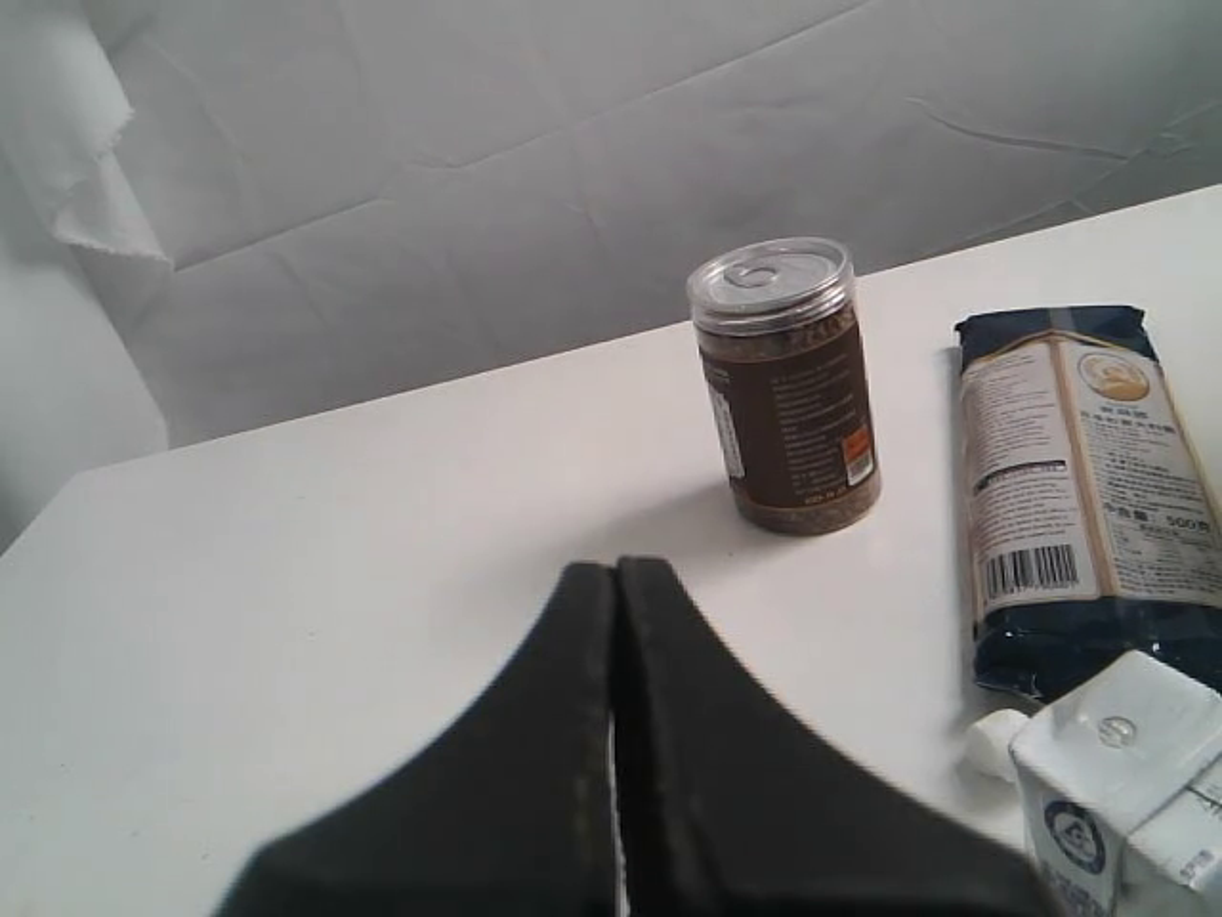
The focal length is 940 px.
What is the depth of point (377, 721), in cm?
40.0
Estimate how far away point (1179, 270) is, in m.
0.53
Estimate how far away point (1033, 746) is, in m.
0.22
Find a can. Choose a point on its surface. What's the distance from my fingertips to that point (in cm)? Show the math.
Where the fingertips would meet: at (620, 666), depth: about 12.0 cm
Can: at (787, 383), depth: about 37.9 cm
Ahead = object depth - fingertip depth = 37.9 - 12.0 = 25.9 cm
Right of the fingertips: about 7.1 cm
Down from the fingertips: about -4.5 cm
Straight-line distance = sqrt(ahead^2 + right^2 + down^2) = sqrt(25.9^2 + 7.1^2 + (-4.5)^2) = 27.2 cm
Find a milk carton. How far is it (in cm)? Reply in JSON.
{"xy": [1127, 767], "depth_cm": 20.9}
